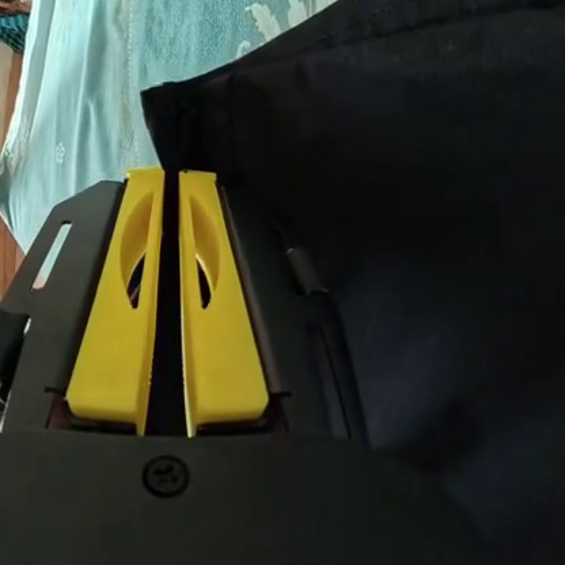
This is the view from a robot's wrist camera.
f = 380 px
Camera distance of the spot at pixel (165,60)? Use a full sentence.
The depth of the spot at pixel (165,60) is 267 mm.

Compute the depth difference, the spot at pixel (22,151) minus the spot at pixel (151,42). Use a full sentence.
The distance from the camera to the spot at pixel (22,151) exceeds that to the spot at pixel (151,42) by 245 mm.

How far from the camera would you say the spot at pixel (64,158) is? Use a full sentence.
The depth of the spot at pixel (64,158) is 409 mm.

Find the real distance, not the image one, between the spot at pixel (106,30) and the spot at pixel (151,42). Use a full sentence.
The distance separating the spot at pixel (106,30) and the spot at pixel (151,42) is roughly 101 mm.

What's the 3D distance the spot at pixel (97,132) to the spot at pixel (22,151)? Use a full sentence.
The distance separating the spot at pixel (97,132) and the spot at pixel (22,151) is roughly 307 mm.

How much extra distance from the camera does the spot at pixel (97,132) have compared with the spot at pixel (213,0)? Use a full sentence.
How much farther the spot at pixel (97,132) is than the spot at pixel (213,0) from the camera: 125 mm.

